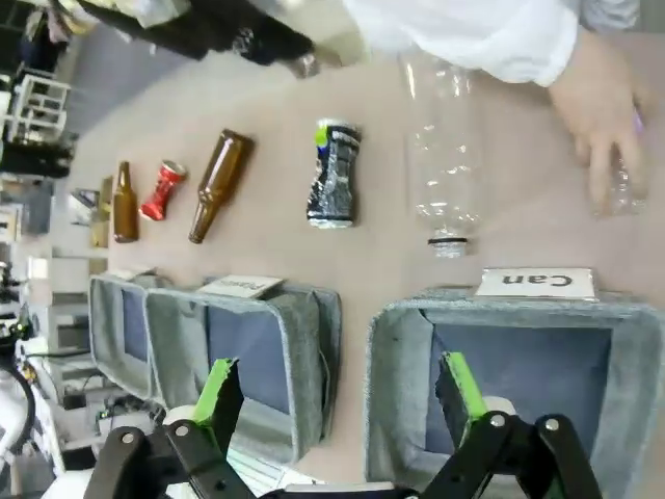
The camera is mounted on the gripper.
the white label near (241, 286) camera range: 51 cm
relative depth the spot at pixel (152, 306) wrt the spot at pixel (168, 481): 45 cm
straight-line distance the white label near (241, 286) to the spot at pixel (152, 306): 17 cm
